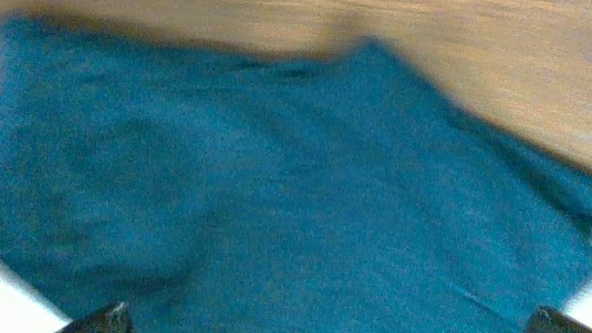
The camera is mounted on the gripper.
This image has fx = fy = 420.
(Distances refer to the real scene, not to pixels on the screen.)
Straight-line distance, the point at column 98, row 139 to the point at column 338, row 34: 24 centimeters.
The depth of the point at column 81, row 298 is 39 centimeters.
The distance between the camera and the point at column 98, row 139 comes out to 39 centimeters.
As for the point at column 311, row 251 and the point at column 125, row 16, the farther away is the point at column 125, row 16.
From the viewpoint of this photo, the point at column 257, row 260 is 35 centimeters away.
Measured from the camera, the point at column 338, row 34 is 34 centimeters away.
